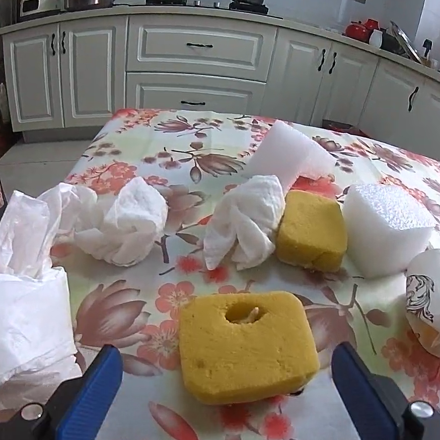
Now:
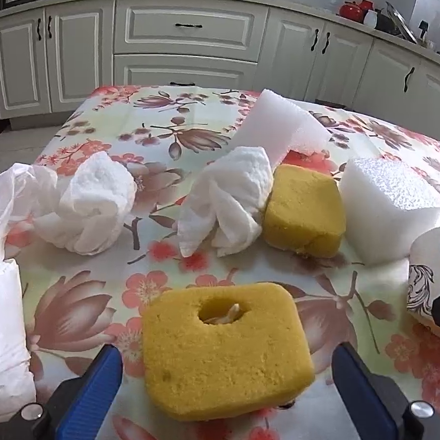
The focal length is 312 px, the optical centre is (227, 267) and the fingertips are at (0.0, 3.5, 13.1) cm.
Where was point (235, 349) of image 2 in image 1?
[256, 343]
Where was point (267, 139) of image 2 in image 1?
[279, 166]
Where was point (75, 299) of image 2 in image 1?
[113, 304]
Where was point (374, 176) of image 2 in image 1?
[372, 200]
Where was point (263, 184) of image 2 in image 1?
[276, 208]
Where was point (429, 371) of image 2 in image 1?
[420, 370]
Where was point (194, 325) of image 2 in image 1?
[222, 323]
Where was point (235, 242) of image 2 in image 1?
[252, 258]
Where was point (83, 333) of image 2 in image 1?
[122, 333]
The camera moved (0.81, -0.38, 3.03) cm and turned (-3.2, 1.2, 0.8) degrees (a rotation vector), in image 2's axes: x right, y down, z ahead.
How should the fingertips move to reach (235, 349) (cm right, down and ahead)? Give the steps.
Same point in image 1: (256, 343)
Lens distortion: small
Without the rotation = (256, 343) rotated by (3.2, -1.2, -0.8) degrees = (250, 324)
Disparity in y = 324 - 349 = -25 px
Pixels from centre = 324 - 267 = 57 px
Depth = (focal length * move down - pixels from centre * move ahead) / disparity = (312 * (-0.38) - 57 * 3.03) / (-25) = (-118.56 - 172.71) / (-25) = -291.27 / (-25) = 11.7 cm
Right of the camera = (x - centre x) * depth / focal length = (235 - 227) * 11.7 / 312 = 0.3 cm
Down from the camera = (y - centre y) * depth / focal length = (349 - 267) * 11.7 / 312 = 3.1 cm
From the fingertips = (right, down, depth) - fingertips = (0.3, 3.1, 11.7) - (0.0, 3.5, 13.1) = (0.3, -0.4, -1.4) cm
Between the fingers? yes
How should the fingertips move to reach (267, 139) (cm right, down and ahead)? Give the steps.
Same point in image 1: (279, 166)
Lens distortion: too large to triangulate
Depth ≈ 24.8 cm
Right of the camera ≈ 3.4 cm
Down from the camera ≈ -10.9 cm
From the fingertips = (right, down, depth) - fingertips = (3.4, -10.9, 24.8) - (0.0, 3.5, 13.1) = (3.4, -14.4, 11.7) cm
Between the fingers? no
